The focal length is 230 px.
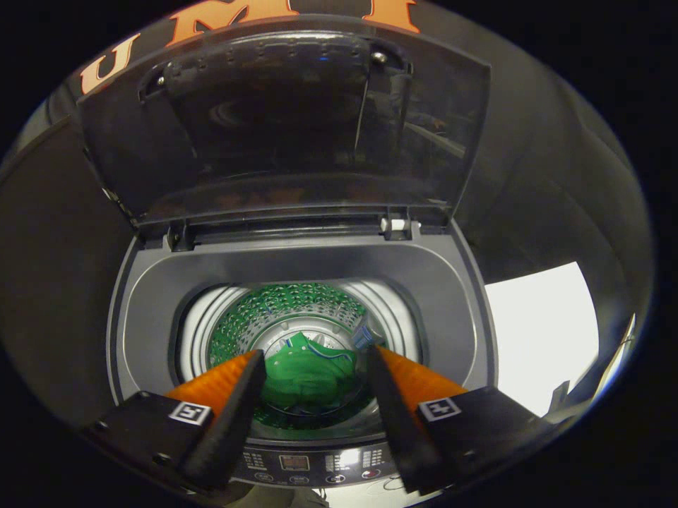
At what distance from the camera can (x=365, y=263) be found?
0.23 metres

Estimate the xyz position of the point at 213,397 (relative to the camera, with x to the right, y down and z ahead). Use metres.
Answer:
(-0.056, 0.077, 0.075)

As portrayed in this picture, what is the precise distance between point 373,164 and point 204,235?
0.20 m

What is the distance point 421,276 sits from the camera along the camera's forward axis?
231 mm

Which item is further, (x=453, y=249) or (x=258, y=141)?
(x=453, y=249)

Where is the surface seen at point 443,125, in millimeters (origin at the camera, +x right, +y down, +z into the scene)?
(104, -142, 172)

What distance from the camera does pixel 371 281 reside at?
0.26m

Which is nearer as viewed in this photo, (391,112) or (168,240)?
(391,112)

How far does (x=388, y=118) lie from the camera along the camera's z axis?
169 mm

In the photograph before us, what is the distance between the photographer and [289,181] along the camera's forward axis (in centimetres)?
21.3

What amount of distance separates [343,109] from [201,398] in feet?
0.80

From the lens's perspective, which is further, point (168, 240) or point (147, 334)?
point (168, 240)

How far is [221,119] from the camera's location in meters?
0.15

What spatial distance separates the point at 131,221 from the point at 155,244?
0.06 m

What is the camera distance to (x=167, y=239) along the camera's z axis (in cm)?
20.7

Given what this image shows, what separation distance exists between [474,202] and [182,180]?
979 mm

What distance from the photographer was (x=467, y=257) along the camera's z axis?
21.2cm

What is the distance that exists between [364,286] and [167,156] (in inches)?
10.53

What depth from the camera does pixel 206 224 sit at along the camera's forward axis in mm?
226

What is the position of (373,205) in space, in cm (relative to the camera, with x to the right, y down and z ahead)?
(3.8, -5.9, 24.1)

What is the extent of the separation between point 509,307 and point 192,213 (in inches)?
19.35
